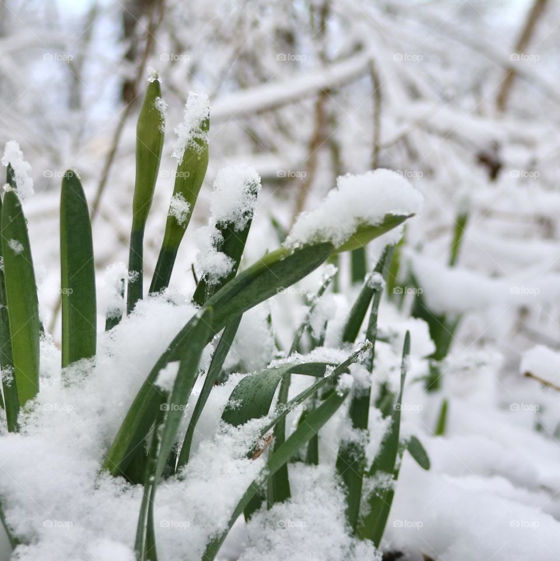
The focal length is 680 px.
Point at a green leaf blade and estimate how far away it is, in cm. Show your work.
Pixel: (76, 273)
Edges: (70, 170), (79, 359)
Size in the image = √((79 - 70)² + (359 - 170)²) = 189 px
Actual size ≈ 8.1 cm
Distance from the camera = focal length × actual size / size in the image = 680 × 8.1 / 189 = 29.1 cm
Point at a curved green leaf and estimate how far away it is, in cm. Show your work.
Pixel: (385, 466)
Edges: (376, 546), (409, 335)
Size in the image = √((409 - 376)² + (546 - 335)²) = 214 px
Actual size ≈ 10.5 cm
Distance from the camera = focal length × actual size / size in the image = 680 × 10.5 / 214 = 33.4 cm
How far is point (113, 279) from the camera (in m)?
0.337
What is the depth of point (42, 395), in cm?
30.1
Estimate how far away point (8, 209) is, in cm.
27.4
